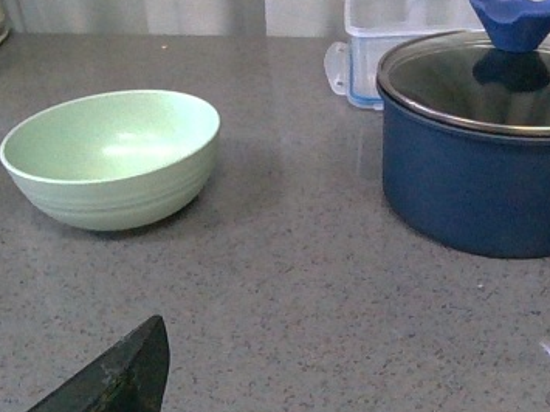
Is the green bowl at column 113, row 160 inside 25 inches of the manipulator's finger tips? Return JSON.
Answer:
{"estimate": true}
